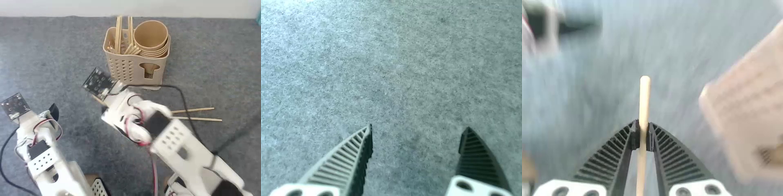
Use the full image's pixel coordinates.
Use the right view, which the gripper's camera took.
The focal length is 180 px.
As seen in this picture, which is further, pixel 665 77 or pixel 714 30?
pixel 714 30

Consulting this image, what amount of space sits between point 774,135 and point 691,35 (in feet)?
0.670

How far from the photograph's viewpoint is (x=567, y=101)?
0.843 ft

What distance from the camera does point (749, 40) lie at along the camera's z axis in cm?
33.3

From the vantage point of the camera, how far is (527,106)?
0.808ft

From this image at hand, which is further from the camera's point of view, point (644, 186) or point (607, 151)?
point (644, 186)

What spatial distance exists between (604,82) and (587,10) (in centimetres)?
12.3

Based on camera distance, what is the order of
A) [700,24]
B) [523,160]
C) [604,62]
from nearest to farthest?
[523,160]
[604,62]
[700,24]

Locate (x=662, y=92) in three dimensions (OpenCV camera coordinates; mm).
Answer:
(8, -9, 282)

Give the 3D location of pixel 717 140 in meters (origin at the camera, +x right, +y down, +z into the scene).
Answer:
(0.090, 0.062, 0.275)

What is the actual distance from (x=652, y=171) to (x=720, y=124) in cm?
11.6

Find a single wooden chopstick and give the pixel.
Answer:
(645, 94)

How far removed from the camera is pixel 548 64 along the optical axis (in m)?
0.265

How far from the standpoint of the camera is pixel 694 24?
321mm

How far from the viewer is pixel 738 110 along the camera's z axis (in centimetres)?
21.5

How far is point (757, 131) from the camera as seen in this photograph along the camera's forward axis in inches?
7.97

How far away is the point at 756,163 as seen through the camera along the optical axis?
0.731 ft

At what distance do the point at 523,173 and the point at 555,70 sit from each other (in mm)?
139
